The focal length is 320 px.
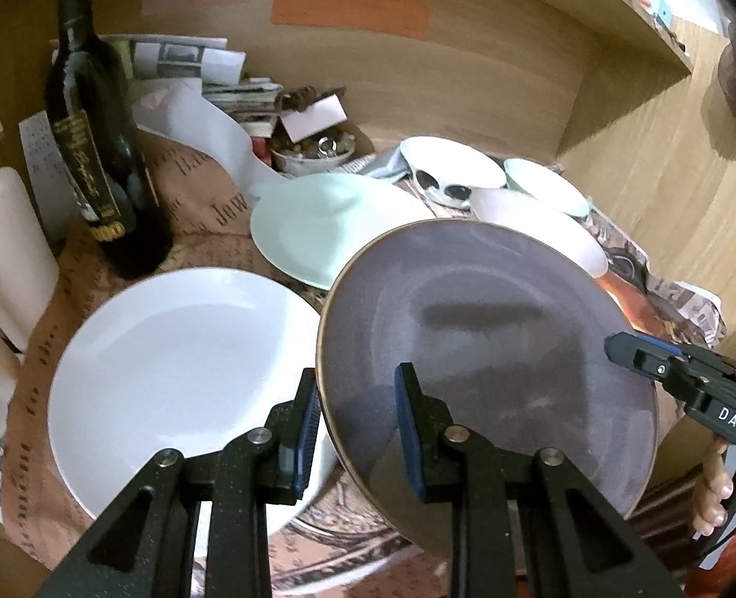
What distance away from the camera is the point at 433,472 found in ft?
0.23

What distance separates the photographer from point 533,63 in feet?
1.15

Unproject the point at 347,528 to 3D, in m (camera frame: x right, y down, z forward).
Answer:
(-0.010, 0.120, 0.133)

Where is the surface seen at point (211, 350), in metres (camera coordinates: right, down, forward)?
(-0.105, 0.035, 0.192)

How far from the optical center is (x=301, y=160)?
12.92 inches

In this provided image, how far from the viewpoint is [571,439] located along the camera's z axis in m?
0.13

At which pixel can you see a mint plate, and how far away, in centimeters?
[323, 222], 30.8 centimeters

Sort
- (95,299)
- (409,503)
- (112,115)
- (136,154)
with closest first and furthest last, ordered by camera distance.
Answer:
(409,503) → (112,115) → (136,154) → (95,299)

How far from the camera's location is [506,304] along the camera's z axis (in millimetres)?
177

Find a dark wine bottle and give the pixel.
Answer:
(91, 130)

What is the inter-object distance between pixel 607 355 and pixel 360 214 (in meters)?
0.27

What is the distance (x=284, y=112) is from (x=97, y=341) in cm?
30.0

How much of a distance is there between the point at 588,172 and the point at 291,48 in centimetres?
50.9

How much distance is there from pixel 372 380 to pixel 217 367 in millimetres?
114

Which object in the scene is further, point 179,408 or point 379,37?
point 379,37

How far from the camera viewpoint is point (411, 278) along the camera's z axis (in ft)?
0.54

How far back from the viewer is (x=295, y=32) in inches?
11.15

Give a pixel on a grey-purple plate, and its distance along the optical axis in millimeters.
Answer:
(494, 341), 167 millimeters

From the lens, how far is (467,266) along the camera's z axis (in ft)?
0.59

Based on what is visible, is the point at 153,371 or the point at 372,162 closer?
the point at 153,371

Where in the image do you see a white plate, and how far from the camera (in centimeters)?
(178, 377), 17.4 centimeters
